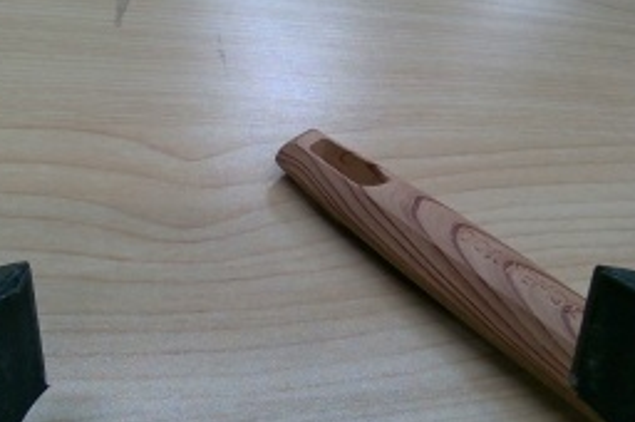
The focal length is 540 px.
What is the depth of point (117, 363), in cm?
11.7
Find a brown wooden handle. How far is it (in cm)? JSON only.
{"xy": [519, 306], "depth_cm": 11.9}
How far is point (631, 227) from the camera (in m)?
0.163
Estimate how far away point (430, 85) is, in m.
0.190
